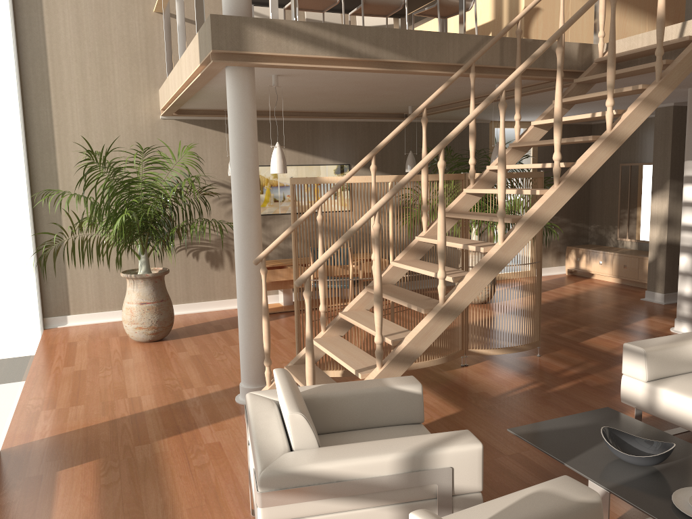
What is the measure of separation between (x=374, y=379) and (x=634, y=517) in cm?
139

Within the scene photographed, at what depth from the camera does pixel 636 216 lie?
8.91m

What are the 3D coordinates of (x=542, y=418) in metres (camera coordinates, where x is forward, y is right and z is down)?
(4.02, 1.32, 1.07)

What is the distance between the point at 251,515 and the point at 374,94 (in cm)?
448

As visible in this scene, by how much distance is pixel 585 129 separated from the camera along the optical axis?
954 centimetres

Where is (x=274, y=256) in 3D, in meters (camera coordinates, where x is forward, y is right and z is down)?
(7.83, -0.94, -0.04)

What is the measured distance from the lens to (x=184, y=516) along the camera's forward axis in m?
2.95

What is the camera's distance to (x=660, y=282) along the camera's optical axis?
738 centimetres

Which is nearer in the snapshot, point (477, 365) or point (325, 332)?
point (325, 332)

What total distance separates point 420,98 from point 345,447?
502cm

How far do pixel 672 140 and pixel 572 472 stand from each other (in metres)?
5.30

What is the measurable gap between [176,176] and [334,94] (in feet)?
6.01

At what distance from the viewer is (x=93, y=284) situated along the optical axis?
703 cm

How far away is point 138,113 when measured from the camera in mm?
6997

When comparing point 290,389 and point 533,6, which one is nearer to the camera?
point 290,389

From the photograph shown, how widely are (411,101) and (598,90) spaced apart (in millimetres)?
2048

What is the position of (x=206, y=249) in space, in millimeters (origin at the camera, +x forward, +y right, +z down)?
(7483, -1742, -122)

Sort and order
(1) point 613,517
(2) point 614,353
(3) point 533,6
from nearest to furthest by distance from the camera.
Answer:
(1) point 613,517
(3) point 533,6
(2) point 614,353

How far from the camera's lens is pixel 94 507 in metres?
3.05

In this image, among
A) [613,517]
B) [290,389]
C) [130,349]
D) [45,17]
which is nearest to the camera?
[290,389]

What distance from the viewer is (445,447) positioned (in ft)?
7.72

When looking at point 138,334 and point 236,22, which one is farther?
point 138,334

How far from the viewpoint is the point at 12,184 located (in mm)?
5337
